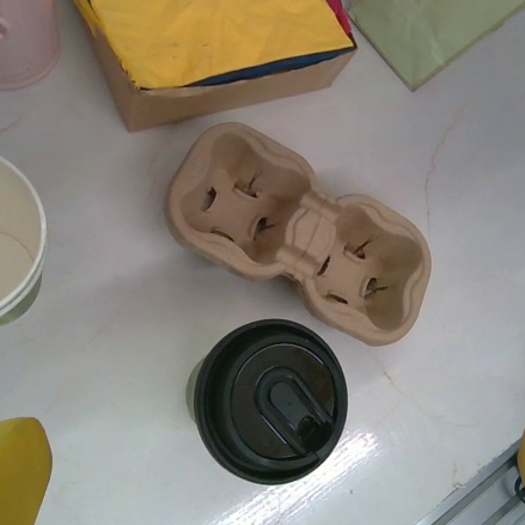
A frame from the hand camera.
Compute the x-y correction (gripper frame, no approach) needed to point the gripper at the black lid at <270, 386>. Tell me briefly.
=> You'd move 5 millimeters to the left and 94 millimeters down.
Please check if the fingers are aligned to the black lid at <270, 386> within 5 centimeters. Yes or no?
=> No
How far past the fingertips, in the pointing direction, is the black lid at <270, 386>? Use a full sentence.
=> Along where the gripper points, the separation between its tips and the black lid at <270, 386> is 129 millimeters.
